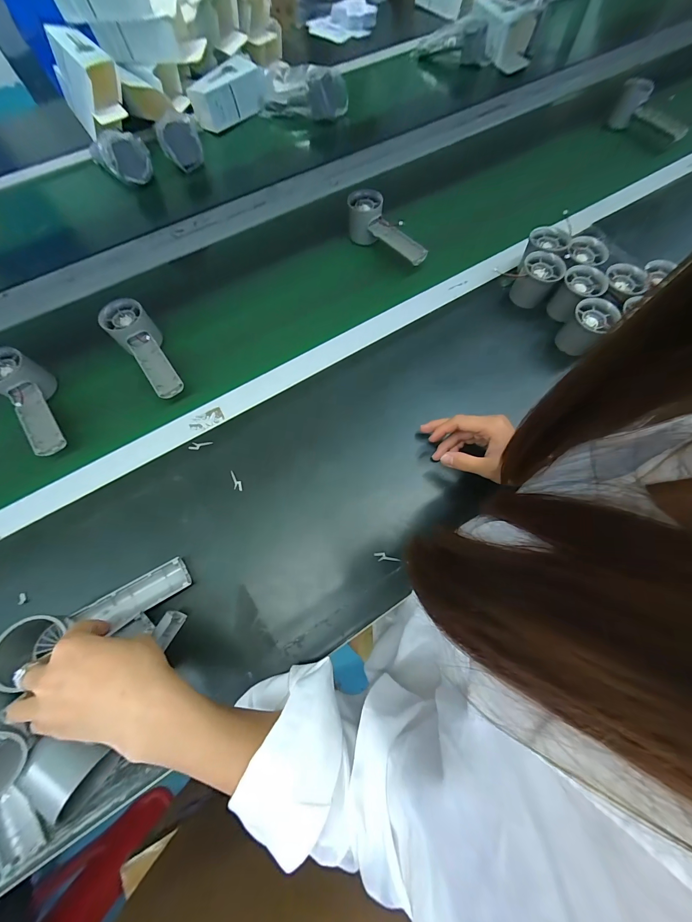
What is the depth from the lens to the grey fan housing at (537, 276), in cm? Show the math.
Opposite edges: (558, 255), (514, 305)
Actual size across the view ≈ 9.5 cm
Apparent size = √((558 − 514)² + (305 − 255)²) = 67 px
Focal length ≈ 310 px
Distance = focal length × actual size ÷ apparent size = 310 × 9.5 ÷ 67 = 44.0 cm
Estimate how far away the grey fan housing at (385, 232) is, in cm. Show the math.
Opposite edges: (355, 190), (417, 266)
Actual size across the view ≈ 15.7 cm
Apparent size = √((417 − 355)² + (266 − 190)²) = 98 px
Distance = focal length × actual size ÷ apparent size = 310 × 15.7 ÷ 98 = 49.7 cm
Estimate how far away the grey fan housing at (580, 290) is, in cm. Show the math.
Opposite edges: (546, 313), (603, 272)
Actual size across the view ≈ 9.9 cm
Apparent size = √((603 − 546)² + (313 − 272)²) = 70 px
Distance = focal length × actual size ÷ apparent size = 310 × 9.9 ÷ 70 = 43.8 cm
